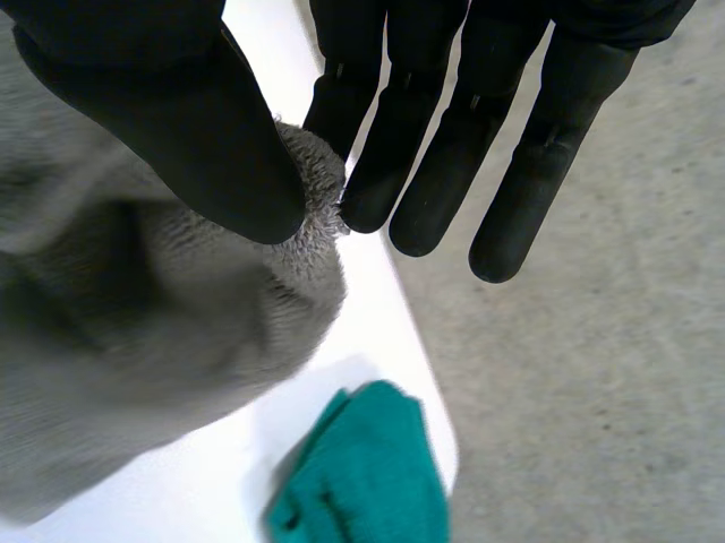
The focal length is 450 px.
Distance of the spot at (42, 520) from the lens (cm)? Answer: 18.7 cm
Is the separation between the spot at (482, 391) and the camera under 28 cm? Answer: No
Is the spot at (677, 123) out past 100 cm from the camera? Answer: No
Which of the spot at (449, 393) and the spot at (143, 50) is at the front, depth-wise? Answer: The spot at (143, 50)
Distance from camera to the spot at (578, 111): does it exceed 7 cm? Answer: Yes
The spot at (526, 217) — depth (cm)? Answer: 12.0 cm
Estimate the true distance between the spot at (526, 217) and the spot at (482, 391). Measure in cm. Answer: 58.7 cm
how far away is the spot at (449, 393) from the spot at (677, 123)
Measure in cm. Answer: 45.4 cm
